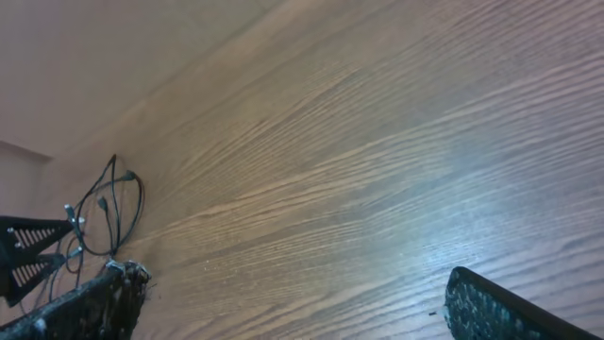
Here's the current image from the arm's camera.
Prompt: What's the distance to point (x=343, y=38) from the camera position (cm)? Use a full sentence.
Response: The z-distance from the camera to point (x=343, y=38) is 48.2 cm.

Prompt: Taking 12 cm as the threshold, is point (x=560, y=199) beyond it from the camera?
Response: yes

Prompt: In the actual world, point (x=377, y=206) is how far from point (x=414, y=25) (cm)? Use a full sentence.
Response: The direct distance between point (x=377, y=206) and point (x=414, y=25) works out to 26.0 cm.

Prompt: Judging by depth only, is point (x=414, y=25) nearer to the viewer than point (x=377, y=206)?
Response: no

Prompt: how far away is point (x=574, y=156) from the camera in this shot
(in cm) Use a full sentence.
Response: The distance between the lens and point (x=574, y=156) is 27.9 cm.

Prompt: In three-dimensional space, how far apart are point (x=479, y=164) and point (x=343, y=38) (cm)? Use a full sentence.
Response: Measured in 3D, the distance from point (x=479, y=164) to point (x=343, y=38) is 28.7 cm.

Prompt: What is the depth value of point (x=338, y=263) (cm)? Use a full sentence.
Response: From where the picture was taken, point (x=338, y=263) is about 35.9 cm away.

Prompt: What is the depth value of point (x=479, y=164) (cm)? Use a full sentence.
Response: The camera depth at point (x=479, y=164) is 31.7 cm.

